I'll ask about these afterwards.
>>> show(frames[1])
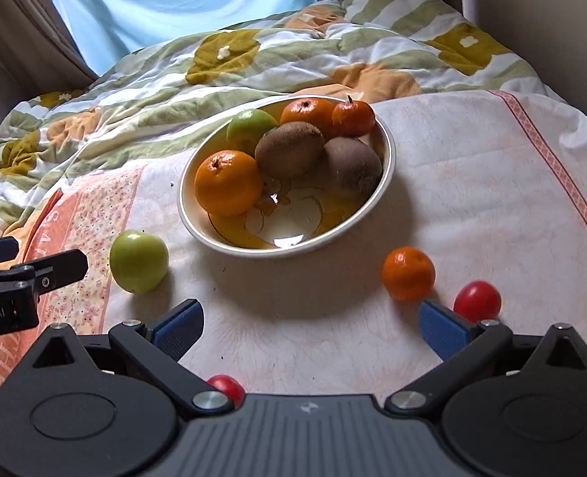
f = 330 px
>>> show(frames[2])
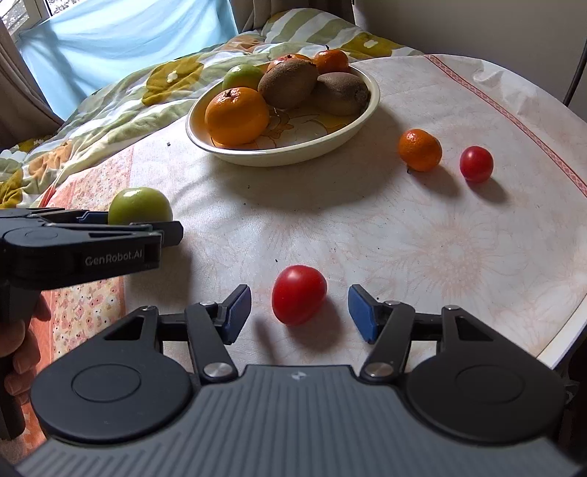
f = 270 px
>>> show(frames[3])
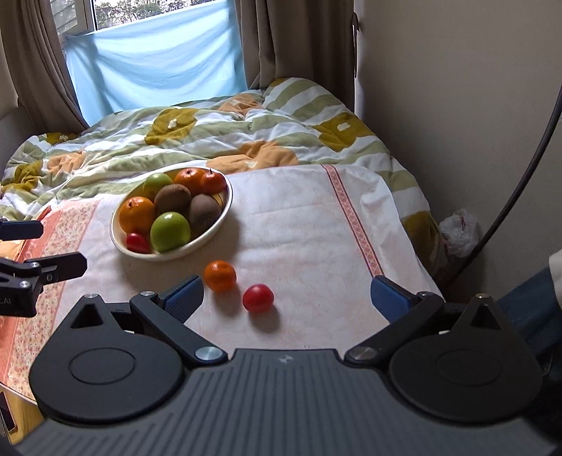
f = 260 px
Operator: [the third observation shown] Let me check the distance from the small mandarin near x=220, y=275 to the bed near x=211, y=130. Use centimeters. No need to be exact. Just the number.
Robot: 75
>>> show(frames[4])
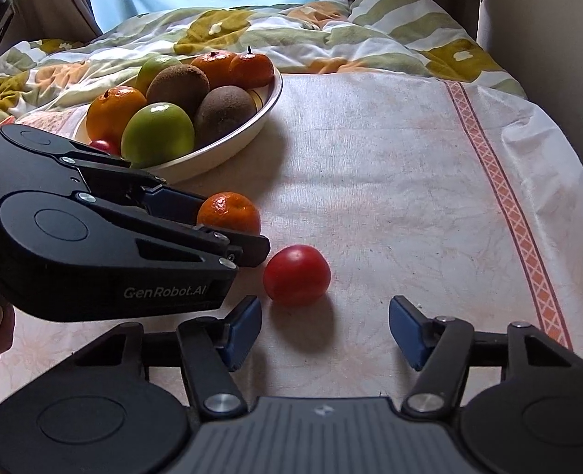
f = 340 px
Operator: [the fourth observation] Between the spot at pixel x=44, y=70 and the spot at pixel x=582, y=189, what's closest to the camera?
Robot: spot at pixel x=582, y=189
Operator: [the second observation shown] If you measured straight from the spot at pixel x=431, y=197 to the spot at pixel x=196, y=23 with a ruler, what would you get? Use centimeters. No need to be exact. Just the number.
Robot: 151
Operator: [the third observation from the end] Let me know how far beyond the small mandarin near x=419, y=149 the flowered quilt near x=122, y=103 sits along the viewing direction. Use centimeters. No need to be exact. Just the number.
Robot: 62
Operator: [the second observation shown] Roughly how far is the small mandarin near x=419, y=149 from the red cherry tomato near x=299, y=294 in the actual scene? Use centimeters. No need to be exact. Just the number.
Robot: 15
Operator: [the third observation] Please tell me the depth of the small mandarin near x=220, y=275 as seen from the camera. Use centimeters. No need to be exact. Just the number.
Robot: 28
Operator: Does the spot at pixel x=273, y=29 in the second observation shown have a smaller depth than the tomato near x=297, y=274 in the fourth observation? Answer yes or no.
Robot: no
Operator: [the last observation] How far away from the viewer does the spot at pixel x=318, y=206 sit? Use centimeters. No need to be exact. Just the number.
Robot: 22
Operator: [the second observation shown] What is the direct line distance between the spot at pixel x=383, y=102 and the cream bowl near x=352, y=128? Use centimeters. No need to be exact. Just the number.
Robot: 11
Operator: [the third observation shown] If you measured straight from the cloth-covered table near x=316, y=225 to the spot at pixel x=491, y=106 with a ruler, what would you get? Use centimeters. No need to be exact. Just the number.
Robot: 63
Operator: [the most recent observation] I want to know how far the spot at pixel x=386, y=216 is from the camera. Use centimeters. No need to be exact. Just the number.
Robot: 21
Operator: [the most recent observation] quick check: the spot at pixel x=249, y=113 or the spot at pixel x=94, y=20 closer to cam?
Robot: spot at pixel x=249, y=113
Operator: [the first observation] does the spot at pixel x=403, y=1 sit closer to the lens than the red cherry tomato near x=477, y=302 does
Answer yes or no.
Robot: no
